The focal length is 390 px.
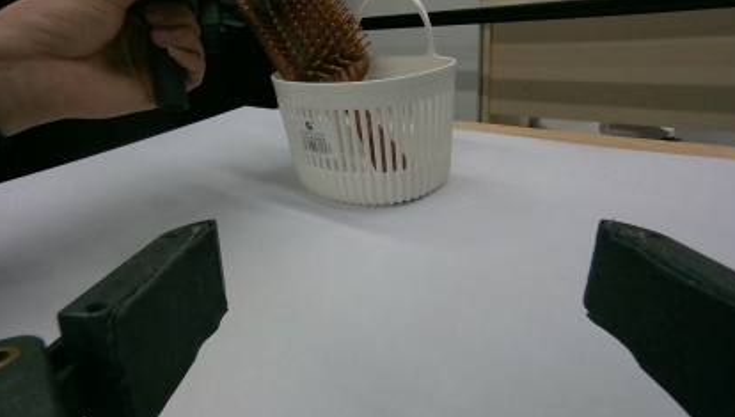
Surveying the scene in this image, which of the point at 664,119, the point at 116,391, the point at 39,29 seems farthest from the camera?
the point at 664,119

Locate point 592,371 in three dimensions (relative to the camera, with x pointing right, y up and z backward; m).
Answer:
(0.098, -0.071, -0.166)

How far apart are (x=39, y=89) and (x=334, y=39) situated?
0.697 ft

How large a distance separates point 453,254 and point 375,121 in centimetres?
10.9

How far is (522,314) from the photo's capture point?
0.200 meters

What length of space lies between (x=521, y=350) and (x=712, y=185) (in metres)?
0.237

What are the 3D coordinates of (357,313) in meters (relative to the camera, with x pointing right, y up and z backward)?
(-0.005, -0.058, -0.213)

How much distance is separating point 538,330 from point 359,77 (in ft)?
0.827

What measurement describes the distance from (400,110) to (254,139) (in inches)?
11.97

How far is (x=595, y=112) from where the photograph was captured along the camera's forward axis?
1.295 metres

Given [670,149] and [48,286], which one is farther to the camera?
[670,149]

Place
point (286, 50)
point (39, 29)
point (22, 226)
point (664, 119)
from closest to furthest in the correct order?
1. point (39, 29)
2. point (286, 50)
3. point (22, 226)
4. point (664, 119)

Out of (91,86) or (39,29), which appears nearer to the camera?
(39,29)

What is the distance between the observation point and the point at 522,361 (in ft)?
0.573

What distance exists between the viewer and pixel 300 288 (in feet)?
0.780

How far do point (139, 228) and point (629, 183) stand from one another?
0.409 m

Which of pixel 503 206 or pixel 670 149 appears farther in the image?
pixel 670 149

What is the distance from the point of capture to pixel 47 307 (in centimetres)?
24.5

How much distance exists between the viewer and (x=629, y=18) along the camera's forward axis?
1109 millimetres

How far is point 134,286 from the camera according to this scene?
0.064m

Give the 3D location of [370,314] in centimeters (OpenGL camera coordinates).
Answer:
(0.1, -5.8, -21.1)

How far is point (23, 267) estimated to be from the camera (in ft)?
0.957

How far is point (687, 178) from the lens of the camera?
0.305 metres
